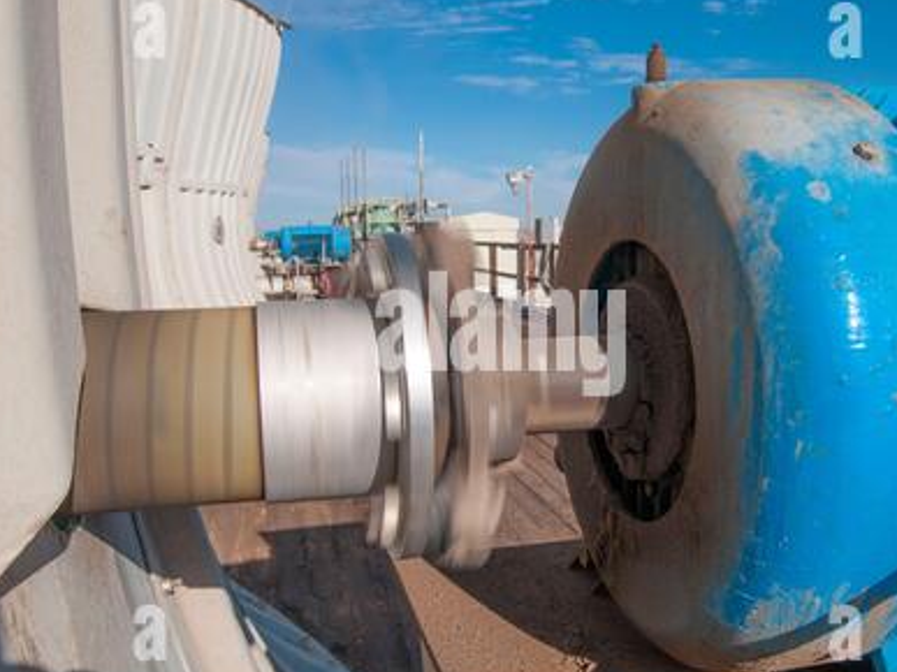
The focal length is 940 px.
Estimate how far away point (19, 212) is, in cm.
58.2
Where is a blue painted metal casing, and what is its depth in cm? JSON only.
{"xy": [791, 369], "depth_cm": 85.1}
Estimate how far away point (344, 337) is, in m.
0.78
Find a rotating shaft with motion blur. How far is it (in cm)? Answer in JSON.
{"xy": [274, 406], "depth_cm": 75.9}
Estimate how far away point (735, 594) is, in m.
0.93
